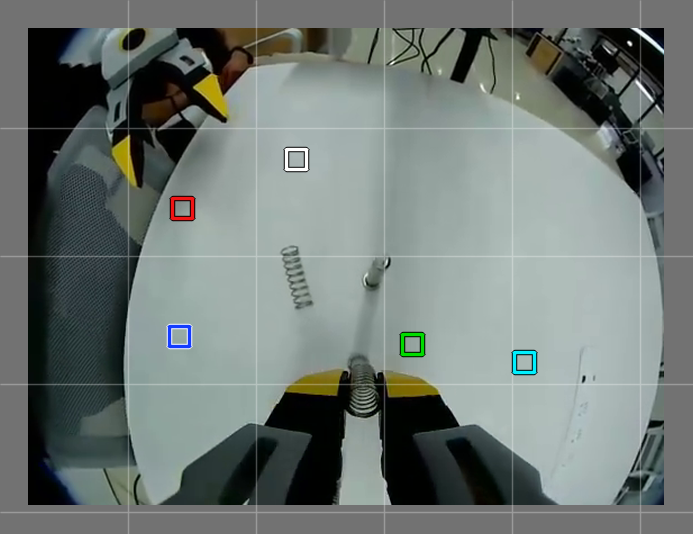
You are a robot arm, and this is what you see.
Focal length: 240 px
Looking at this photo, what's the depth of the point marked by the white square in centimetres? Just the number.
24.0
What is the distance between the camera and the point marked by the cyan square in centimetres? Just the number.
17.9
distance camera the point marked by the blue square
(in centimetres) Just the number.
18.6
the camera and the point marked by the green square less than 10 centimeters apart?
nope
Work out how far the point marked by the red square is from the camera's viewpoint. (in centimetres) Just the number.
22.5
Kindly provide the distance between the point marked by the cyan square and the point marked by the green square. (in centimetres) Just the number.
13.0
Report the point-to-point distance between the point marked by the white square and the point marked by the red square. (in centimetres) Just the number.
14.6
